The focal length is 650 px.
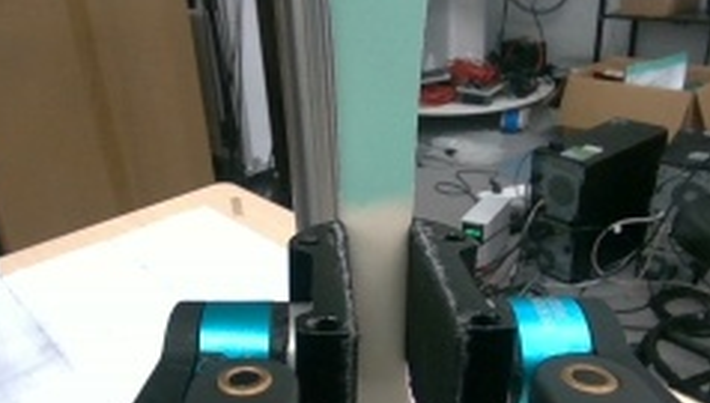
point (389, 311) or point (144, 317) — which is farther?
point (144, 317)

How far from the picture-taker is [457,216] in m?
2.254

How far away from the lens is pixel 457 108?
9.590 ft

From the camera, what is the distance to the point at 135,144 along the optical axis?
209.5 centimetres

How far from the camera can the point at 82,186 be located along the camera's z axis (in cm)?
199.5

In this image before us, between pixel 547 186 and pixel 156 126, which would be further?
pixel 156 126

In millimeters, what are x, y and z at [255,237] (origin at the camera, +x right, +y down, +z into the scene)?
(-116, 42, 743)

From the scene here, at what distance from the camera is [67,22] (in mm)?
1890

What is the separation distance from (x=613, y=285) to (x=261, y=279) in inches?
55.44

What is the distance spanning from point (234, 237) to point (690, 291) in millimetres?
1321

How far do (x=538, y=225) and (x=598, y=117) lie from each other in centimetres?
96.6

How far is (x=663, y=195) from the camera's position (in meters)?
1.675

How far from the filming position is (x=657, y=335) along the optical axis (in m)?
1.475

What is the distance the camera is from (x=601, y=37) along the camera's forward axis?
3109 mm

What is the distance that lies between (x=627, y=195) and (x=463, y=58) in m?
1.486

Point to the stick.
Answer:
(380, 76)

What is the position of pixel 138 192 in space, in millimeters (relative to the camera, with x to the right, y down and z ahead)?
(-723, -29, 2129)

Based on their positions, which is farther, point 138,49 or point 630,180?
point 138,49
